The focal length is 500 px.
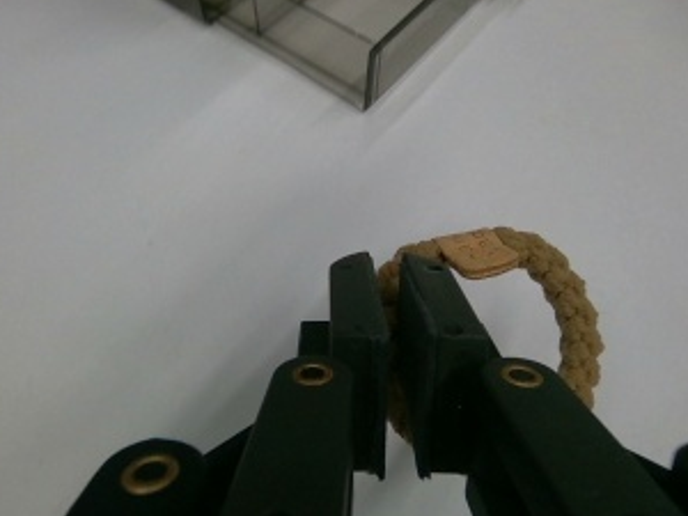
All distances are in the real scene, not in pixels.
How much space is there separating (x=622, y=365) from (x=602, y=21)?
0.17m

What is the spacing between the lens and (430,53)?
232 mm

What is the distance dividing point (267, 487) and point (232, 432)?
0.366ft

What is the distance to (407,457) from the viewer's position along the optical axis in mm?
151

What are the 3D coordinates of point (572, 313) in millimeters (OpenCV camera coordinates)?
(44, 11, 96)

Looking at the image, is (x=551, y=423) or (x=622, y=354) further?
(x=622, y=354)

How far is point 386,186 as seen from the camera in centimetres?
19.8

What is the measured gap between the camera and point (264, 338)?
0.557ft

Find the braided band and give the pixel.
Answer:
[544, 299]

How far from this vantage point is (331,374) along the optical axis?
7.2cm

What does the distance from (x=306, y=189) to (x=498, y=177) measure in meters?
0.08

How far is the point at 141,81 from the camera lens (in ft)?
0.73

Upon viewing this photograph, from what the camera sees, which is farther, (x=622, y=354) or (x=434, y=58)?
(x=434, y=58)

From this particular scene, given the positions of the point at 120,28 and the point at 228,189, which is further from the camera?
the point at 120,28

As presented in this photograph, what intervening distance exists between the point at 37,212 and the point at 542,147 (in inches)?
8.01

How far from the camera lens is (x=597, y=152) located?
0.675 feet

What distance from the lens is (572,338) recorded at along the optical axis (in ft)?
0.31

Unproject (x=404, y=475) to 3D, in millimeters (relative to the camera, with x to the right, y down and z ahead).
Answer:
(18, 66, 149)
